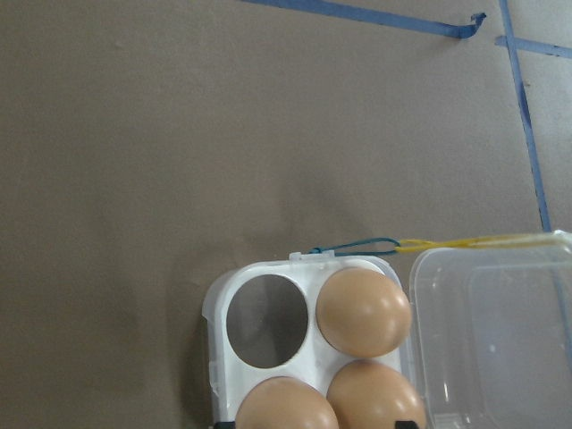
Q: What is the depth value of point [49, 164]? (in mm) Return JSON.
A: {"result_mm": 193}
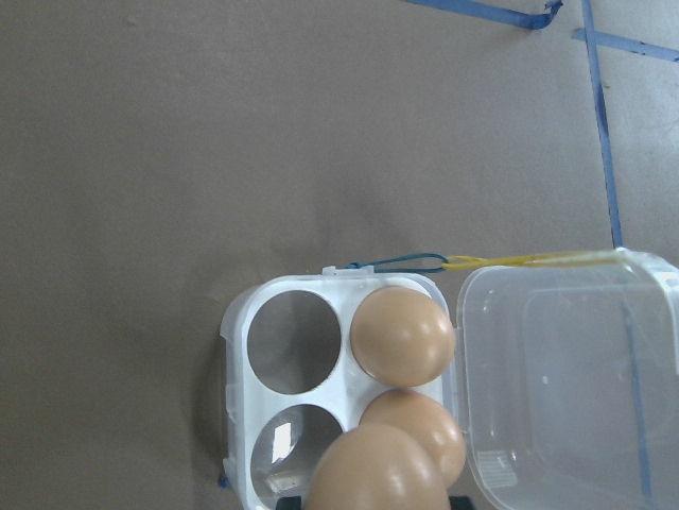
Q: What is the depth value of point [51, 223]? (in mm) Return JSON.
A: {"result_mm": 195}
